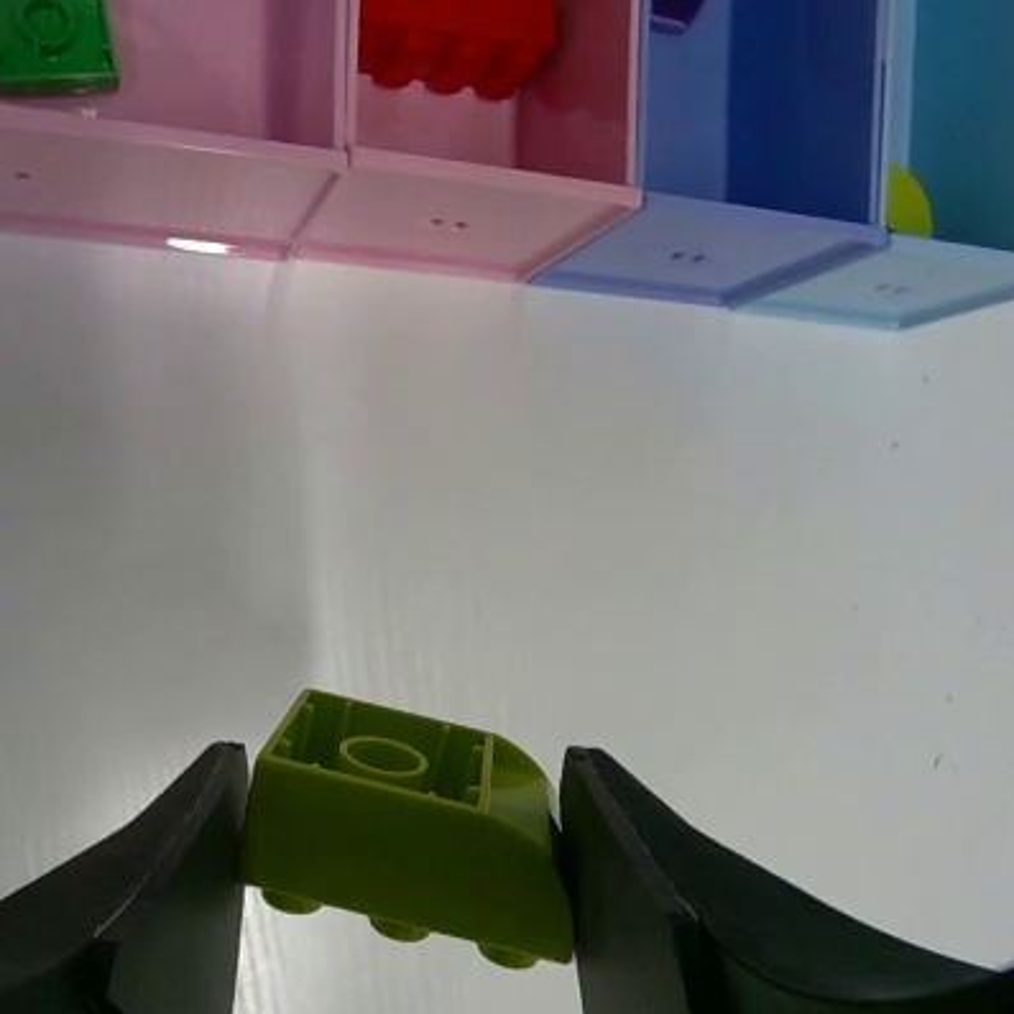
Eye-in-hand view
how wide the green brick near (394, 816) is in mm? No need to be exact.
Approx. 41 millimeters.
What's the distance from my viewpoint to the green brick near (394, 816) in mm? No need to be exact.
Approx. 131 millimeters.
